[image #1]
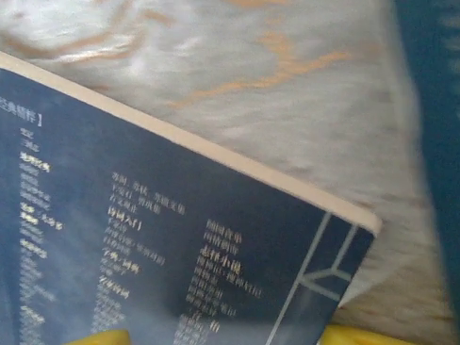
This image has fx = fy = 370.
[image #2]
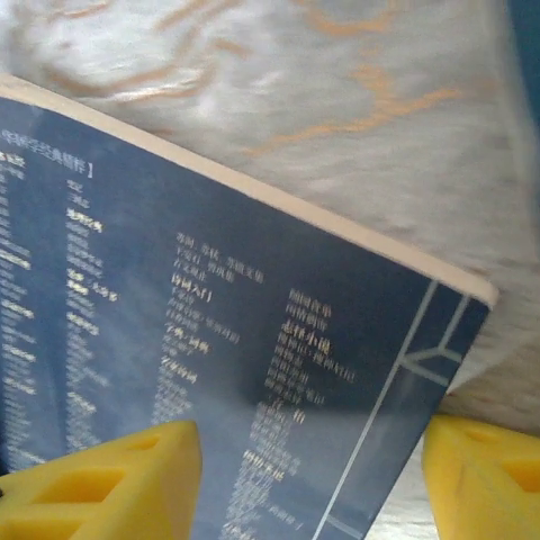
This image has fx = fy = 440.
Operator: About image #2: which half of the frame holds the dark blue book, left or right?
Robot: Left
